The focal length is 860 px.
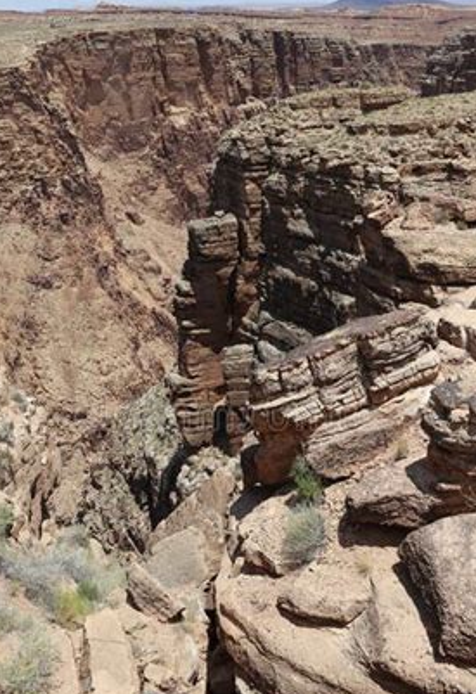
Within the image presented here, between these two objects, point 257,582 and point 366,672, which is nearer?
point 366,672

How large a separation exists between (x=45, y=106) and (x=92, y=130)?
7367mm

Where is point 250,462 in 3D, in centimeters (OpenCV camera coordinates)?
(13, 125, 924)

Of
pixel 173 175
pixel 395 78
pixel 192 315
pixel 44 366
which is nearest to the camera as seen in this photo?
pixel 192 315

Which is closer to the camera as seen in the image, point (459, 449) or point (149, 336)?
point (459, 449)

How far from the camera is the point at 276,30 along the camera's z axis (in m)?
60.6

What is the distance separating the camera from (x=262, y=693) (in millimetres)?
7059

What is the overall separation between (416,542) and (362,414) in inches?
80.3

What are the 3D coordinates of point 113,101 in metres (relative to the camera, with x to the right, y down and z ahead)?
(-6.29, -12.35, 44.40)

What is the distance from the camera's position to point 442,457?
712cm

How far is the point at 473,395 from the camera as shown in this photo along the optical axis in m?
7.06

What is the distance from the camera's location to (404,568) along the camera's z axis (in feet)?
22.8

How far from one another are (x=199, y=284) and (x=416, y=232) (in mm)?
8879

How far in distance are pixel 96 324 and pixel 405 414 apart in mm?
26162

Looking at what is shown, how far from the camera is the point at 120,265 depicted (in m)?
37.4

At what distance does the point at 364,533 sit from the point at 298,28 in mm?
67904

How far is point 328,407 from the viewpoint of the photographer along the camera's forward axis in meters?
8.47

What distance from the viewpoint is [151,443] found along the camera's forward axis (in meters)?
22.3

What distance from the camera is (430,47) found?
228ft

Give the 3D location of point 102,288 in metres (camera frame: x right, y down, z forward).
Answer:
(-5.41, -2.34, 34.80)

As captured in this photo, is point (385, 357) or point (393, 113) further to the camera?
point (393, 113)

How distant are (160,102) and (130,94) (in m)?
2.52

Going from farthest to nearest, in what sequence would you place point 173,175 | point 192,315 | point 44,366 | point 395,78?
point 395,78, point 173,175, point 44,366, point 192,315
